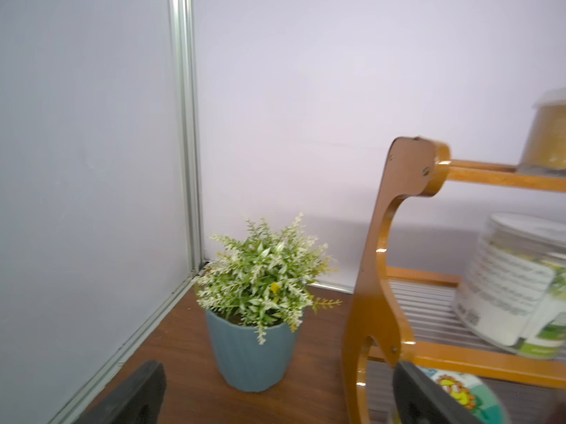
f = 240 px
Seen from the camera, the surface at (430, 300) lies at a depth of 10.3in.
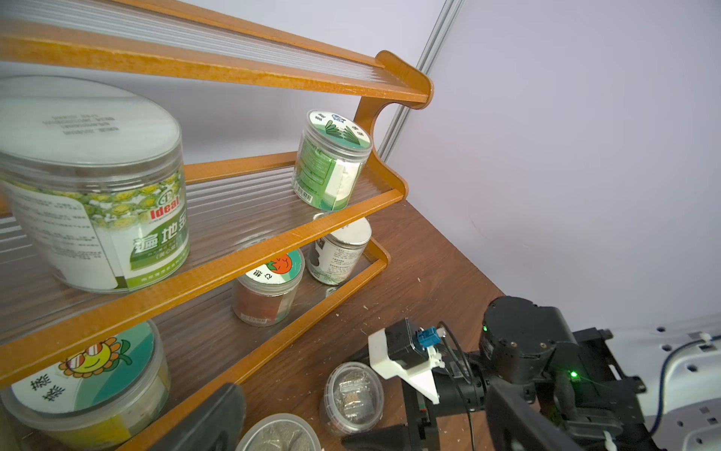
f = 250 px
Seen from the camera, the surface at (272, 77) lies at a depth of 6.9in.
